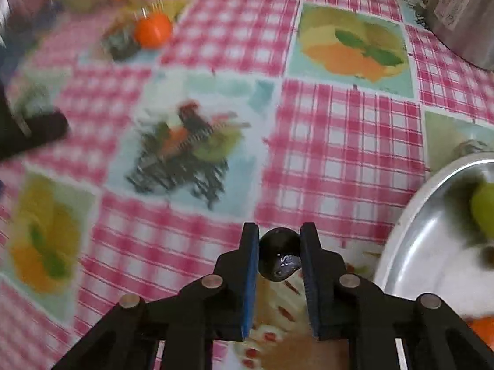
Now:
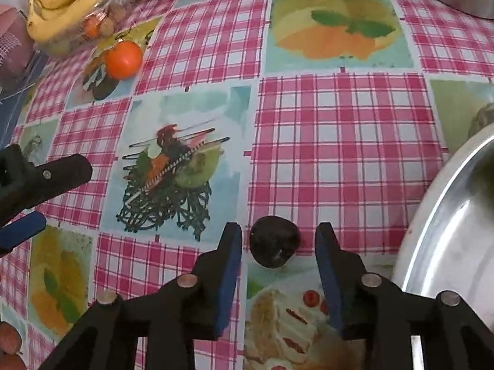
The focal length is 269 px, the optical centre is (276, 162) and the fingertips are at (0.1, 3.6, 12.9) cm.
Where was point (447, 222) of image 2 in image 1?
[422, 228]
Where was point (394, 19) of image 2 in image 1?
[404, 53]
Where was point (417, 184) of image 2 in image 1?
[402, 192]
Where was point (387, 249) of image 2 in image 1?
[373, 239]
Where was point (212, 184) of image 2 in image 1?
[229, 162]
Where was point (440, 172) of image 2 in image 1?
[422, 187]
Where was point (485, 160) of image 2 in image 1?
[458, 183]
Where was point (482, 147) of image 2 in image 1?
[457, 171]
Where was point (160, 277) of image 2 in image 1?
[168, 241]
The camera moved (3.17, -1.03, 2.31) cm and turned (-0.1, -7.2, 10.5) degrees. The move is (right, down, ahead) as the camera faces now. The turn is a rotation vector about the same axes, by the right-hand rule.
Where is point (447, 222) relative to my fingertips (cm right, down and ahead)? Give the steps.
In image 1: (422, 228)
Lens distortion: too large to triangulate
Depth ~ 12.2 cm
Right of the camera ~ 9.3 cm
Down from the camera ~ 3.3 cm
Offset = (right, down, depth) - fingertips = (9.3, 3.3, 12.2) - (0.1, 3.6, 12.9) = (9.2, -0.3, -0.7) cm
If I closed now, would that point be between the fingertips? no
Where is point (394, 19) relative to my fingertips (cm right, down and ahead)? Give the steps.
In image 1: (404, 53)
Lens distortion: too large to triangulate
Depth ~ 18.8 cm
Right of the camera ~ 10.0 cm
Down from the camera ~ -12.0 cm
Offset = (right, down, depth) - fingertips = (10.0, -12.0, 18.8) - (0.1, 3.6, 12.9) = (9.9, -15.6, 5.9) cm
If I closed now, would that point be between the fingertips? no
